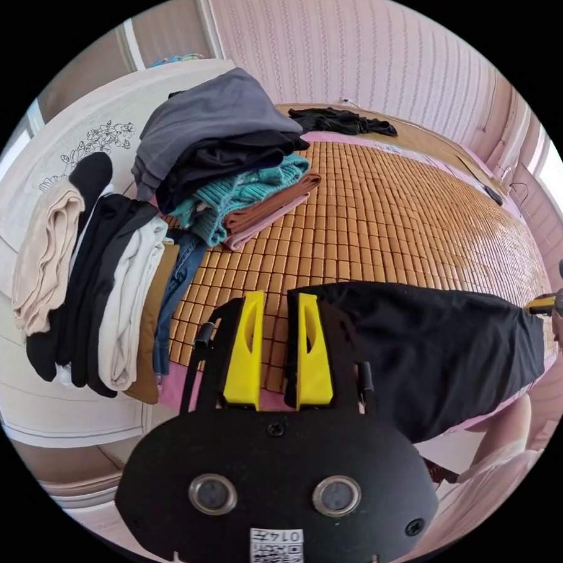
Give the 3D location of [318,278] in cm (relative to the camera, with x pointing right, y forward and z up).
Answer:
(7.4, 34.5, 0.7)

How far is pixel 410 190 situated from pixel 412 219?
0.162m

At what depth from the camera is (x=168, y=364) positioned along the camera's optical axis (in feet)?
0.998

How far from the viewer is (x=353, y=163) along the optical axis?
1.695 feet

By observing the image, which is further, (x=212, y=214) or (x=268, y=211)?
(x=268, y=211)

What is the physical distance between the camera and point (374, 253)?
0.360m

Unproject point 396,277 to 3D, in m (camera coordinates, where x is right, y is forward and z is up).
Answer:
(0.249, 0.329, 0.011)

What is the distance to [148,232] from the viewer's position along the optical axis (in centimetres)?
23.8

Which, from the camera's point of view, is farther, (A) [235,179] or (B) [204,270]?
(B) [204,270]

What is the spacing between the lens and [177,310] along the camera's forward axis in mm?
350

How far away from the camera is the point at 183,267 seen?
325 millimetres

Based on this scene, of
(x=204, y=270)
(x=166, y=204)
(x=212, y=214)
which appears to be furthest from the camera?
(x=204, y=270)

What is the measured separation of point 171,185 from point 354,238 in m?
0.379

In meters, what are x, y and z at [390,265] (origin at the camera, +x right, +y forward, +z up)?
(0.244, 0.342, 0.038)

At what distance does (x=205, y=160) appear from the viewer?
8.11 inches

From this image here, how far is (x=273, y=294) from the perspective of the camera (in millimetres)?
341

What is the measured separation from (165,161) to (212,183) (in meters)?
0.095

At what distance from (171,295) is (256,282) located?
180 millimetres

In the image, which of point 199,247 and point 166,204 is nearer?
point 166,204

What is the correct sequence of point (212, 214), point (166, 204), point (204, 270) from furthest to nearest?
point (204, 270) > point (212, 214) > point (166, 204)

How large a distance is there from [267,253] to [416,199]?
1.702 feet

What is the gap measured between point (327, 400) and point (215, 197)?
0.315 metres

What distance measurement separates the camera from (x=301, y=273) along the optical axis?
1.158 ft
